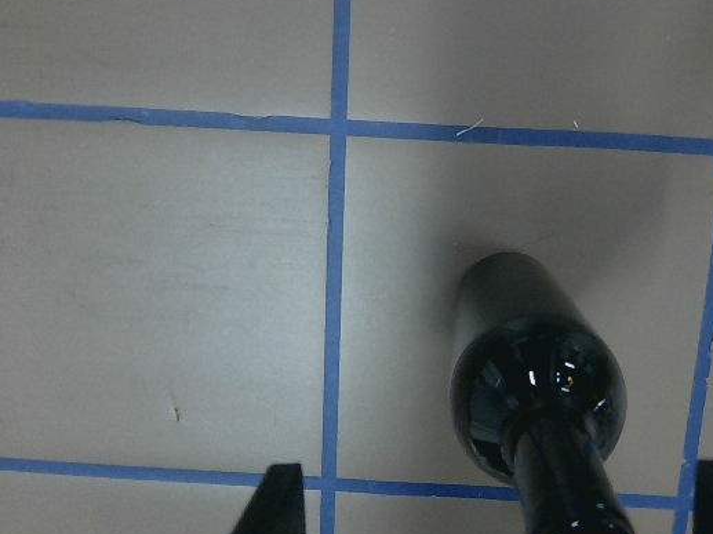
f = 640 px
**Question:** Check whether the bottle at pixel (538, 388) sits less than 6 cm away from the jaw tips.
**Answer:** no

